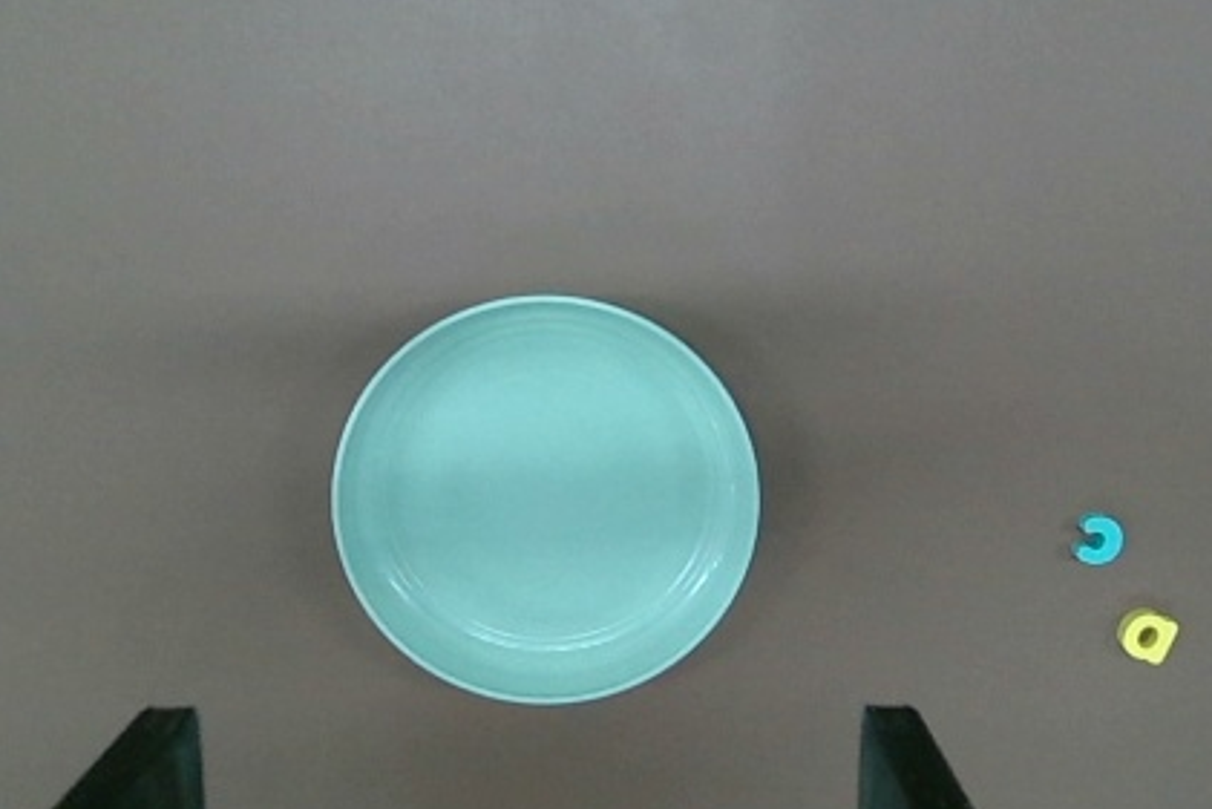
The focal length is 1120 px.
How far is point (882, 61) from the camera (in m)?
0.512
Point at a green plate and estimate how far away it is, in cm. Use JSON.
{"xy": [548, 499], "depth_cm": 53.6}
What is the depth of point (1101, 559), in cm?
54.9
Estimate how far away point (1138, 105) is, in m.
0.518
